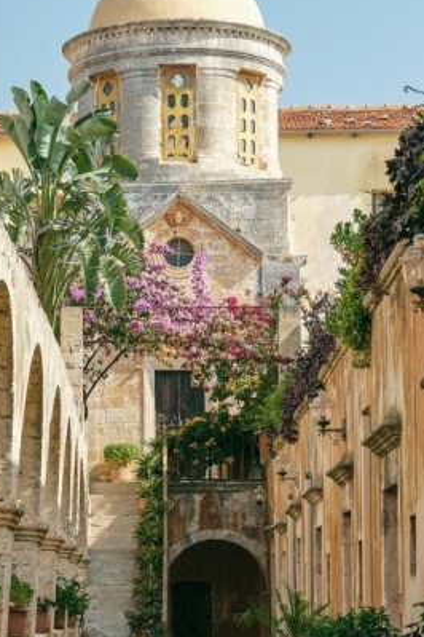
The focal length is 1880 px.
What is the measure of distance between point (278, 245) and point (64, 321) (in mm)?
10252

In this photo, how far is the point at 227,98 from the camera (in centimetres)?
4194

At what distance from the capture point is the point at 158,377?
128ft

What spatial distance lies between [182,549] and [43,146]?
10.9 metres

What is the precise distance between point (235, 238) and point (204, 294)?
1.72 metres

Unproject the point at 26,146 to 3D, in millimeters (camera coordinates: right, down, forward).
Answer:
(-2553, -2366, 25686)

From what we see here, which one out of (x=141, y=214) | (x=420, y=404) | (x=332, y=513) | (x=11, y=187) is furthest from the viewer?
(x=141, y=214)

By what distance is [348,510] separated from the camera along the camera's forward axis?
1739 cm

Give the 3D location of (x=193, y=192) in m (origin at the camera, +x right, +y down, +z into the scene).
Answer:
(-0.40, -2.75, 40.91)

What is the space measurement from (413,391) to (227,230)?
91.4 ft

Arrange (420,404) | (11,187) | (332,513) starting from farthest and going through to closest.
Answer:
(11,187)
(332,513)
(420,404)

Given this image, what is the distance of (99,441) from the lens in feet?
122

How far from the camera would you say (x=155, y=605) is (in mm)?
33065

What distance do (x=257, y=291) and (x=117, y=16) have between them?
7.47 m

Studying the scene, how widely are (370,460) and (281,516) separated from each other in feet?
49.5

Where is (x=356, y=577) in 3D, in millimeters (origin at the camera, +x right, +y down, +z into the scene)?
(1261, 2260, 16625)

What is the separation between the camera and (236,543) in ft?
114

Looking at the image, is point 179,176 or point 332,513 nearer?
point 332,513

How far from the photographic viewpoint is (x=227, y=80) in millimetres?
42053

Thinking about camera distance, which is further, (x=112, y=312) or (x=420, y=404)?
(x=112, y=312)

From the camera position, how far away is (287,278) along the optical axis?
38.1 m

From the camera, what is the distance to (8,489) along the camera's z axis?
14773 millimetres
